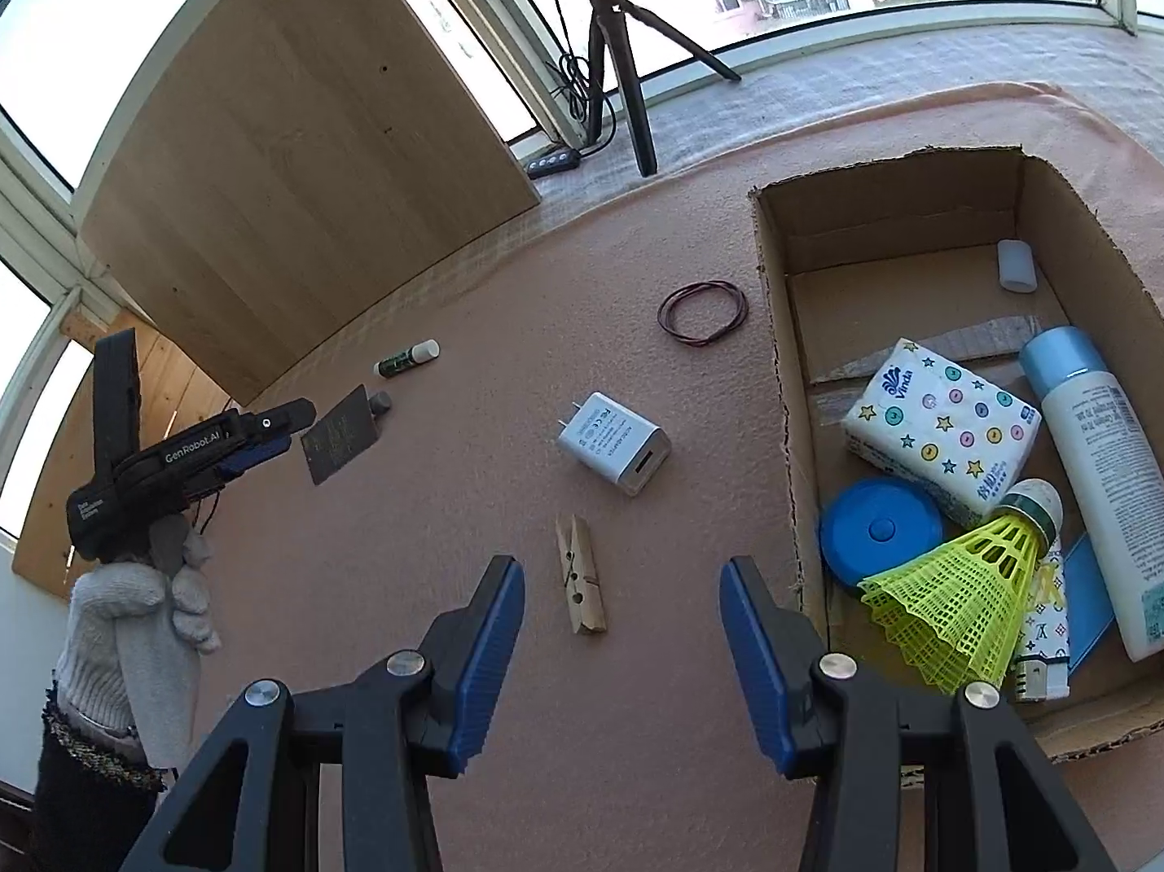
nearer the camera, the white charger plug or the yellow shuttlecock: yellow shuttlecock
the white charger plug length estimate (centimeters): 5.3
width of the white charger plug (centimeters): 3.5
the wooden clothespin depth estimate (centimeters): 23.2
